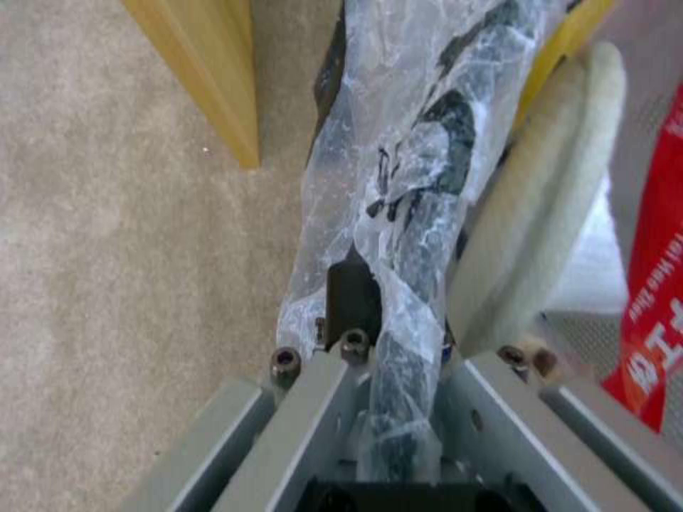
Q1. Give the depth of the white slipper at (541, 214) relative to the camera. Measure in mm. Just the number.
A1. 121

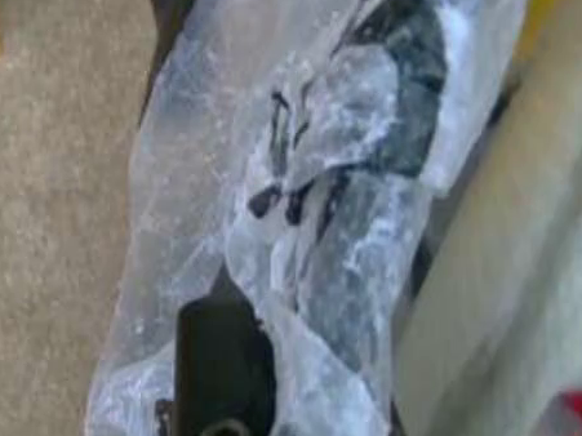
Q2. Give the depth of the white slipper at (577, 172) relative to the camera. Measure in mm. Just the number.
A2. 131

